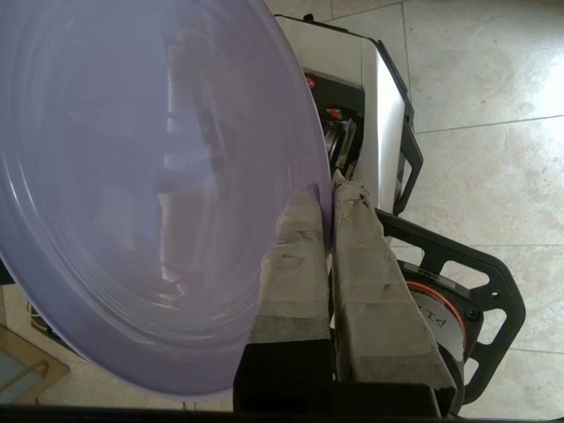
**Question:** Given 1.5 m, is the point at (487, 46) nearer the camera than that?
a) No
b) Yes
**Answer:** b)

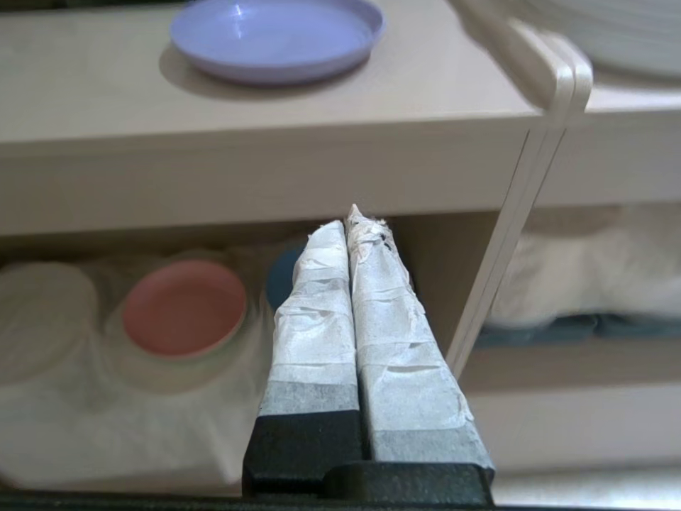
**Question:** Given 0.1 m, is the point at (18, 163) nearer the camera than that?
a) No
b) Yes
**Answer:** a)

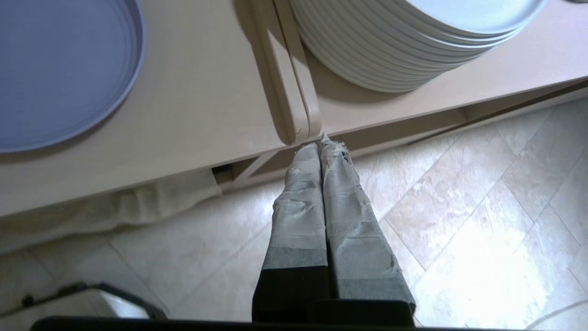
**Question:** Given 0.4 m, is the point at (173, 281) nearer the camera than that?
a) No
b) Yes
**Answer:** a)

